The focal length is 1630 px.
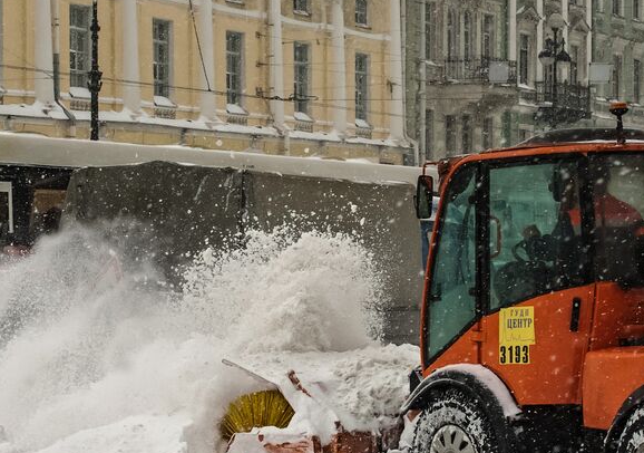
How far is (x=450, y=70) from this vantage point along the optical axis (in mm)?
53645

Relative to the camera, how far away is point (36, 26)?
39.0 meters

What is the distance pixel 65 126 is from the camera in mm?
38873

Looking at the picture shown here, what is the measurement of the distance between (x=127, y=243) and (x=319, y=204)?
2.15 m

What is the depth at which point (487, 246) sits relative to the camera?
9.95 meters

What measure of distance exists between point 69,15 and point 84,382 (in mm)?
28081

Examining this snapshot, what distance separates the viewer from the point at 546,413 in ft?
31.5

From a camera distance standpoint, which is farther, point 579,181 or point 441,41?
point 441,41

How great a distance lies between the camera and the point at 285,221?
17191mm

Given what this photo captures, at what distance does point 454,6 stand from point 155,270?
38347 millimetres

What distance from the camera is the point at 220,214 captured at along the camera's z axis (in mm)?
17174

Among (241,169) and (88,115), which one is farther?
(88,115)

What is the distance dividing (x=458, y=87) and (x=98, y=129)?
62.7 ft

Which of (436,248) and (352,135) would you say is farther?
(352,135)

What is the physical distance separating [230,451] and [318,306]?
1.99 metres

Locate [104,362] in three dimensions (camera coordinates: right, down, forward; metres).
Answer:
(-1.80, 1.12, 13.59)

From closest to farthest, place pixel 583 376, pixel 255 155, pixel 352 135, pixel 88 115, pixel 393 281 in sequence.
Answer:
pixel 583 376
pixel 393 281
pixel 255 155
pixel 88 115
pixel 352 135

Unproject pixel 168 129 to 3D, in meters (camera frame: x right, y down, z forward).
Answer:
(-3.91, -2.46, 42.11)

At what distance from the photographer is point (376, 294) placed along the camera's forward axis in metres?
13.3

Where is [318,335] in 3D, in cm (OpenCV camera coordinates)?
(-3, 78, 1178)

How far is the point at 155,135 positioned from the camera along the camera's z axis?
41834 millimetres

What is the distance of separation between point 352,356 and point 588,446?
2210mm

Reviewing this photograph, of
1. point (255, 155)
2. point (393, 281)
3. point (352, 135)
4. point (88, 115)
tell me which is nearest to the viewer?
point (393, 281)
